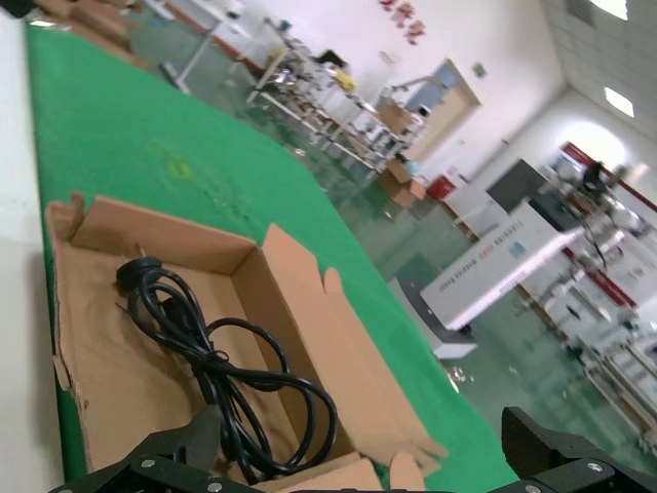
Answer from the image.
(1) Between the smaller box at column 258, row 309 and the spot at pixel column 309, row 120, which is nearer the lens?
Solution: The smaller box at column 258, row 309 is in front.
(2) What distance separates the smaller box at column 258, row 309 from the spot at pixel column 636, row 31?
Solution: Just about 6.03 meters.
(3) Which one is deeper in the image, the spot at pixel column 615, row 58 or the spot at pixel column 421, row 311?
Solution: The spot at pixel column 615, row 58 is the more distant one.
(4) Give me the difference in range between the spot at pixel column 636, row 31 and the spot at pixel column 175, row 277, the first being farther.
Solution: 4.20 meters.
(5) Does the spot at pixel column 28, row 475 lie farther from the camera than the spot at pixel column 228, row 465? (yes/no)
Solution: No.
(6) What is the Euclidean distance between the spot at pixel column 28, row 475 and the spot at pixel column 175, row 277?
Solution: It's about 0.17 meters.
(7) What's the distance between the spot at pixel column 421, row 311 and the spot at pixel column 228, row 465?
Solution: 2.13 meters or so.
